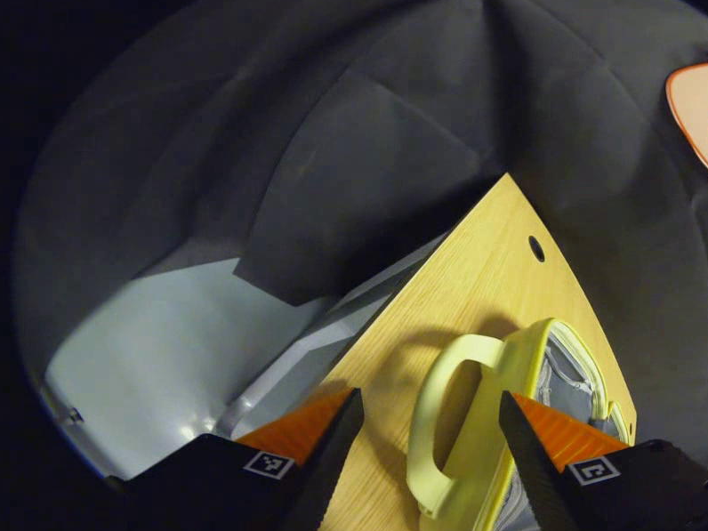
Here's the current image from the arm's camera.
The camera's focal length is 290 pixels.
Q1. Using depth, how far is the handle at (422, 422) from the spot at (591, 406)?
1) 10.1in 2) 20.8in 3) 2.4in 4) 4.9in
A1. 1)

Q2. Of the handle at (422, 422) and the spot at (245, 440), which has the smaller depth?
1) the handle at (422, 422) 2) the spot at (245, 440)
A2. 2)

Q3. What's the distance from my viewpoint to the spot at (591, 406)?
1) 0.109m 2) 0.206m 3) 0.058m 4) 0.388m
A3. 2)

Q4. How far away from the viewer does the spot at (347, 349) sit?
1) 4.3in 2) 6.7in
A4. 2)

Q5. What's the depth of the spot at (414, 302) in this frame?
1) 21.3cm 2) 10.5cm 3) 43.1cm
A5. 1)

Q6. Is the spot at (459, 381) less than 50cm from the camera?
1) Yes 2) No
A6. 1)

